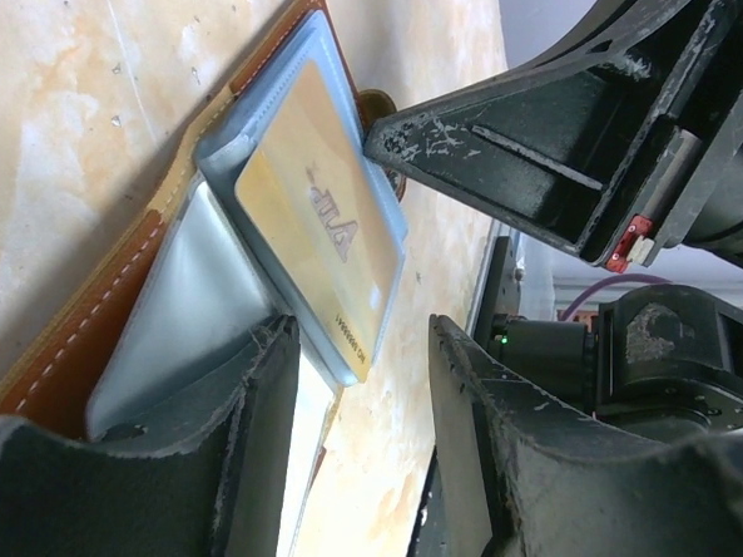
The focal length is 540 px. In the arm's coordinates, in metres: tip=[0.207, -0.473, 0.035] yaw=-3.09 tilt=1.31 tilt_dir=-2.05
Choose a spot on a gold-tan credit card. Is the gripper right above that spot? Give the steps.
Gold-tan credit card: pixel (316, 212)
Going straight down, the gripper lands at: (335, 326)
Error right in the image ≈ -0.009 m
Error up in the image ≈ 0.031 m
Image right, in the arm's axes = (cos(yaw), sin(yaw)) = (cos(-3.09), sin(-3.09)) = (-0.999, -0.052)
Image up, in the arm's axes = (-sin(yaw), cos(yaw)) = (0.052, -0.999)
Move = error right × image right + error up × image up = -0.009 × (-0.999, -0.052) + 0.031 × (0.052, -0.999) = (0.011, -0.031) m
Goal = tip + move = (0.207, -0.473) + (0.011, -0.031) = (0.218, -0.504) m
Distance to move = √(0.011² + (-0.031)²) = 0.033 m
Lined up (within 0.02 m)? 0.033 ≥ 0.02, so no
